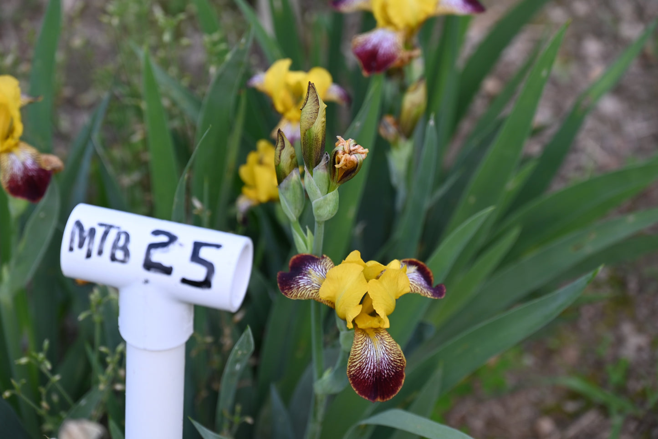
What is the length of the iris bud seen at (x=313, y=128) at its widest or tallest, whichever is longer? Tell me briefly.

around 0.035 m

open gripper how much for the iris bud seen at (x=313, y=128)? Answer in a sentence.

I'd put it at 0.010 m.

